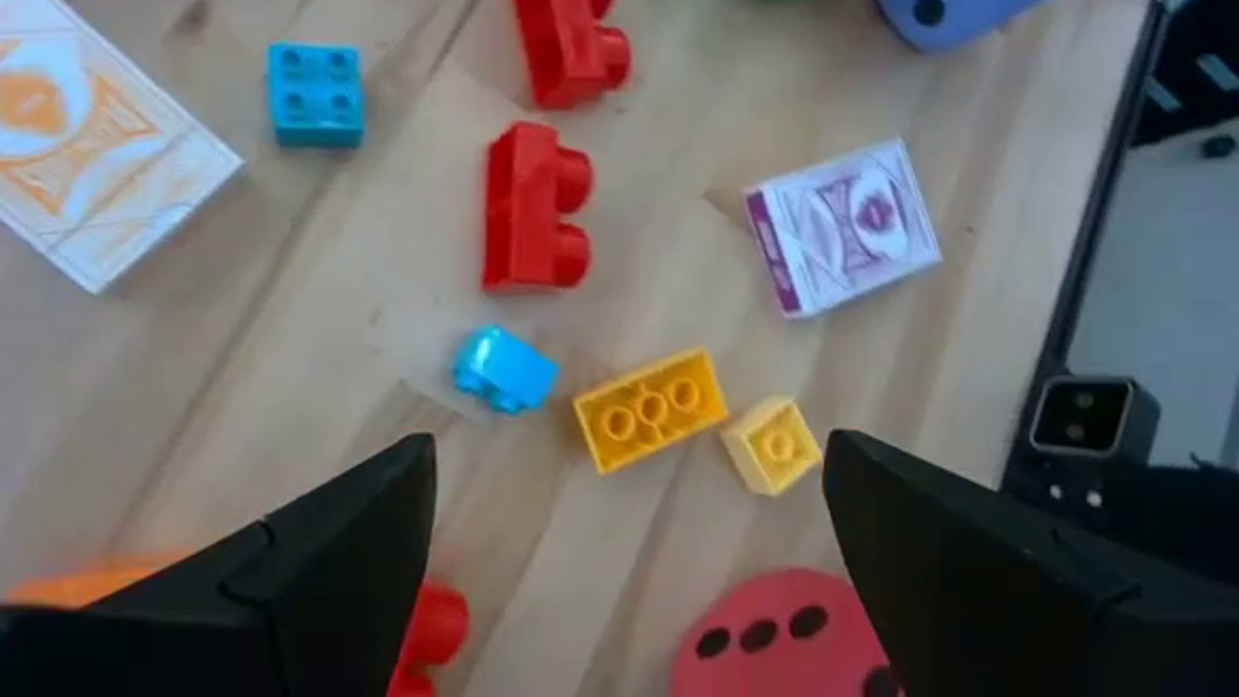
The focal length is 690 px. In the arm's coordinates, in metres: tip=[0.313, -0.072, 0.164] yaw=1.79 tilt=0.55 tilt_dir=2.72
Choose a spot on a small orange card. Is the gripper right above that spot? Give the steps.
Small orange card: pixel (28, 111)
Going straight down, the gripper lands at: (445, 422)
Error right in the picture ≈ -0.140 m
Error up in the picture ≈ 0.102 m
Picture right, in the arm's axes = (cos(yaw), sin(yaw)) = (cos(1.79), sin(1.79)) = (-0.217, 0.976)
Picture up, in the arm's axes = (-sin(yaw), cos(yaw)) = (-0.976, -0.217)
Move = error right × picture right + error up × picture up = -0.140 × (-0.217, 0.976) + 0.102 × (-0.976, -0.217) = (-0.069, -0.159) m
New position = tip + move = (0.313, -0.072) + (-0.069, -0.159) = (0.244, -0.231) m
Distance to move = √((-0.069)² + (-0.159)²) = 0.173 m
Lined up (within 0.02 m)? 0.173 ≥ 0.02, so no
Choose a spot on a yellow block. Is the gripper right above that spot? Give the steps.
Yellow block: pixel (767, 439)
Going straight down, the gripper lands at: (445, 422)
Error right in the picture ≈ 0.139 m
Error up in the picture ≈ -0.010 m
Picture right, in the arm's axes = (cos(yaw), sin(yaw)) = (cos(1.79), sin(1.79)) = (-0.217, 0.976)
Picture up, in the arm's axes = (-sin(yaw), cos(yaw)) = (-0.976, -0.217)
Move = error right × picture right + error up × picture up = 0.139 × (-0.217, 0.976) + (-0.010) × (-0.976, -0.217) = (-0.020, 0.138) m
New position = tip + move = (0.313, -0.072) + (-0.020, 0.138) = (0.293, 0.066) m
Distance to move = √((-0.020)² + 0.138²) = 0.139 m
Lined up (within 0.02 m)? 0.139 ≥ 0.02, so no
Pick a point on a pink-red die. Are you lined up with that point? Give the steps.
Pink-red die: pixel (782, 653)
Going straight down, the gripper lands at: (445, 422)
Error right in the picture ≈ 0.118 m
Error up in the picture ≈ -0.087 m
Picture right, in the arm's axes = (cos(yaw), sin(yaw)) = (cos(1.79), sin(1.79)) = (-0.217, 0.976)
Picture up, in the arm's axes = (-sin(yaw), cos(yaw)) = (-0.976, -0.217)
Move = error right × picture right + error up × picture up = 0.118 × (-0.217, 0.976) + (-0.087) × (-0.976, -0.217) = (0.059, 0.134) m
New position = tip + move = (0.313, -0.072) + (0.059, 0.134) = (0.372, 0.062) m
Distance to move = √(0.059² + 0.134²) = 0.146 m
Lined up (within 0.02 m)? 0.146 ≥ 0.02, so no
